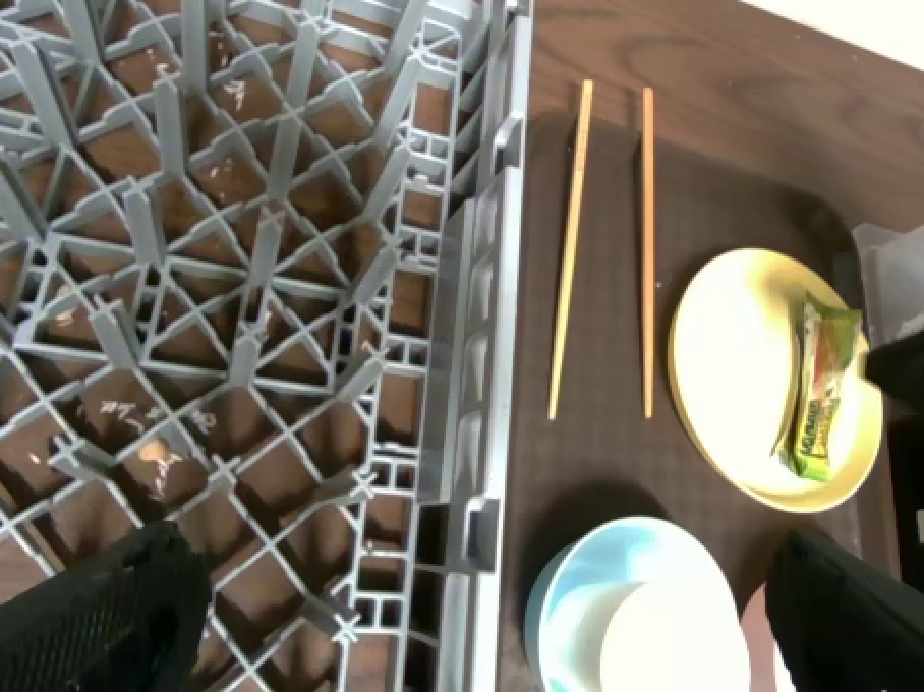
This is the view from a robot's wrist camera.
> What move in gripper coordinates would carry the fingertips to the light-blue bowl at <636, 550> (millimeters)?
right by 85; down by 197; forward by 199
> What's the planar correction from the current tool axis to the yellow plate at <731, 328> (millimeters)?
right by 178; down by 137
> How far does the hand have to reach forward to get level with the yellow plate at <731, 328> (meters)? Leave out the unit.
0.352
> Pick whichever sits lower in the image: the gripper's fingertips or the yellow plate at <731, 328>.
the gripper's fingertips
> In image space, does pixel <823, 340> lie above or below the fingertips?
above
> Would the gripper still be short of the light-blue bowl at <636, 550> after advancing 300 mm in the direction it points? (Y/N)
N
